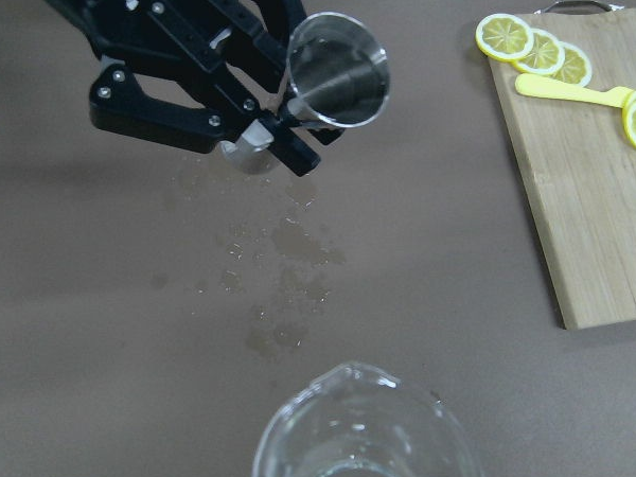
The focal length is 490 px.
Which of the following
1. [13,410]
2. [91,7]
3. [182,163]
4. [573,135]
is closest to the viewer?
[91,7]

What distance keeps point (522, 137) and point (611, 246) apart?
0.13m

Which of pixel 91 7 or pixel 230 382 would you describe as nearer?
pixel 91 7

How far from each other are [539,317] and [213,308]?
0.962 feet

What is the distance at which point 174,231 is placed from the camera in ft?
1.41

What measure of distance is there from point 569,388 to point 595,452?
0.181 feet

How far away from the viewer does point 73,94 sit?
452mm

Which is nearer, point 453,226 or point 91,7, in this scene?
point 91,7

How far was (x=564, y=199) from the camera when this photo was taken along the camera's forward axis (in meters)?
0.47

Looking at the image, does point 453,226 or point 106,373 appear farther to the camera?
point 453,226

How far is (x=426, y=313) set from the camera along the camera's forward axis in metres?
0.44

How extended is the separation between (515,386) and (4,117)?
0.51 metres

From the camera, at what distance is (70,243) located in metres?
0.41

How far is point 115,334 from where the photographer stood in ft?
1.31

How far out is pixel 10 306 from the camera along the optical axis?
39.5cm

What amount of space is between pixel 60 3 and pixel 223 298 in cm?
25.8

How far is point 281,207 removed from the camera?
44.8 cm

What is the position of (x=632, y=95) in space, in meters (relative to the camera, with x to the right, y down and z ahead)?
(0.315, -0.143, 0.492)

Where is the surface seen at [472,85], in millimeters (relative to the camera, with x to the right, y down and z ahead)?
(160, -159, 509)

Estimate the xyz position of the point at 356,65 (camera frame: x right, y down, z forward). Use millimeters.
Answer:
(17, -76, 214)

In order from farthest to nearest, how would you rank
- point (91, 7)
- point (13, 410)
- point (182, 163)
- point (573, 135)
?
point (573, 135) > point (182, 163) > point (13, 410) > point (91, 7)

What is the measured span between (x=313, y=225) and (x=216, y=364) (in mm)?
147

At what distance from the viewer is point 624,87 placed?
497mm
